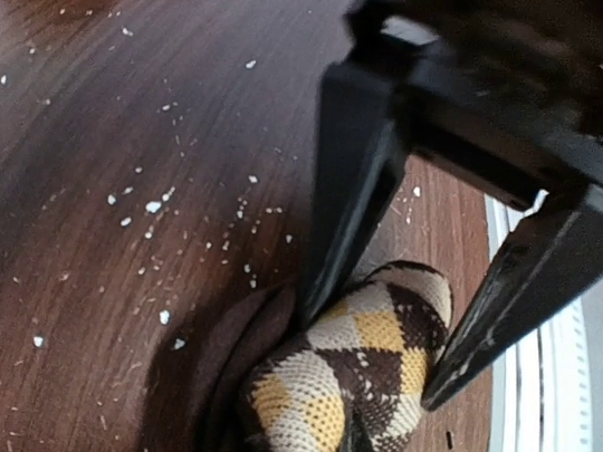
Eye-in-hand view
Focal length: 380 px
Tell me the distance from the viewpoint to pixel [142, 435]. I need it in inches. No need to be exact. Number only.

4

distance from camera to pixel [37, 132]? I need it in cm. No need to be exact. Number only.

12

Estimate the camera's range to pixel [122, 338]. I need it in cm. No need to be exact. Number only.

10

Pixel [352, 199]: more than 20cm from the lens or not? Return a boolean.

False

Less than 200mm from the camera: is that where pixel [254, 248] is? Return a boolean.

True

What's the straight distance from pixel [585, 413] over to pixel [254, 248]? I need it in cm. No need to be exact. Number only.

27

